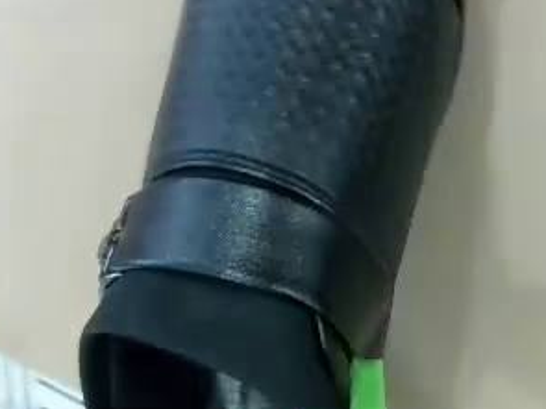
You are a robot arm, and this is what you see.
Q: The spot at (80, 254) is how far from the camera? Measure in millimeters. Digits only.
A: 320
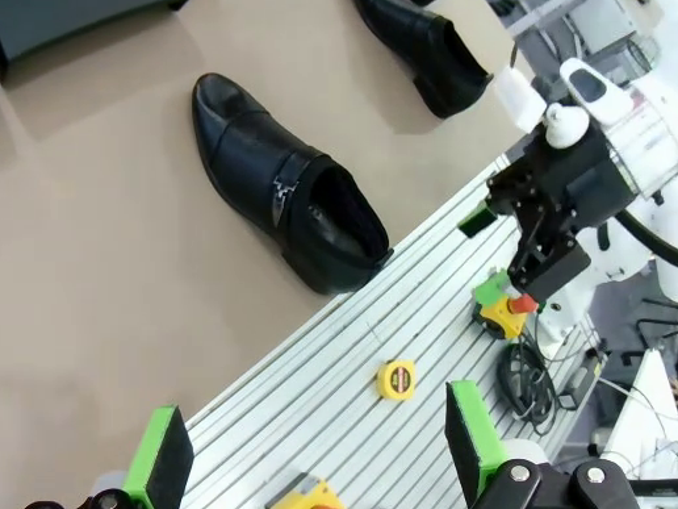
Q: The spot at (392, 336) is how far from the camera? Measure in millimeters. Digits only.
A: 726
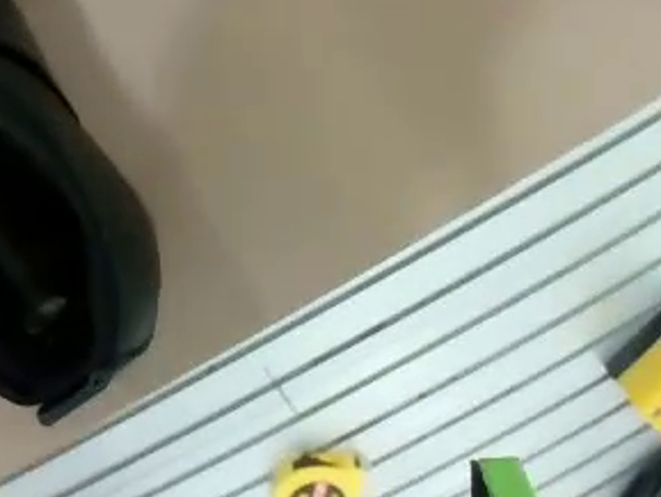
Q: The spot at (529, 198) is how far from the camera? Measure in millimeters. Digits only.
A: 486
